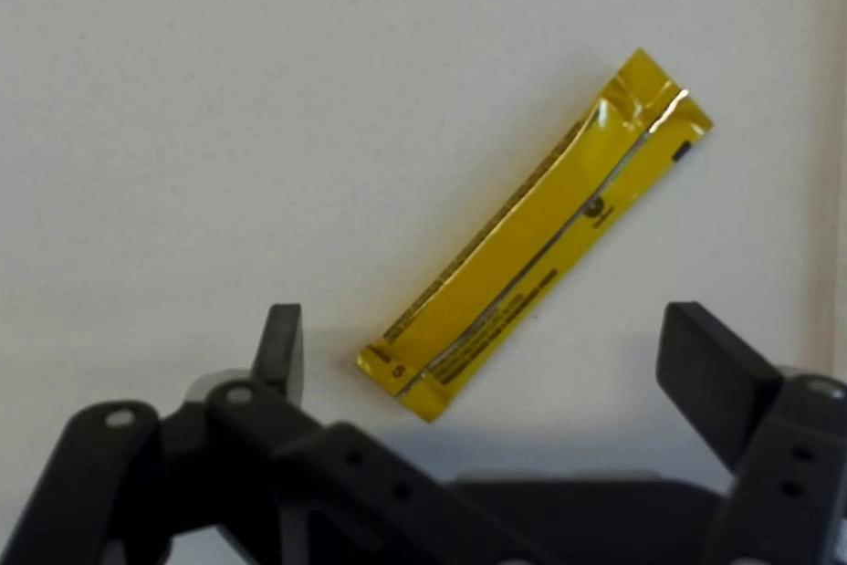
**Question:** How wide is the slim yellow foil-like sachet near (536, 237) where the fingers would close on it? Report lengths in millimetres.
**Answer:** 24 millimetres

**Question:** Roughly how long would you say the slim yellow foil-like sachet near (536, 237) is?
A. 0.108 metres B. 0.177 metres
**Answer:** A.

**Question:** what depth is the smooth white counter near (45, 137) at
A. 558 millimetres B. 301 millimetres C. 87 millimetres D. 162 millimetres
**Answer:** D.

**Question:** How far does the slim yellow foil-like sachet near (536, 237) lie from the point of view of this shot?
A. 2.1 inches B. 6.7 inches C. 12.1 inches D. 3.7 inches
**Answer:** B.

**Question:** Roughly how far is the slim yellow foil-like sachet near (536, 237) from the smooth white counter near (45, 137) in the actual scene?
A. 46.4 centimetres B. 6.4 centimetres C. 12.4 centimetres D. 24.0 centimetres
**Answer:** C.

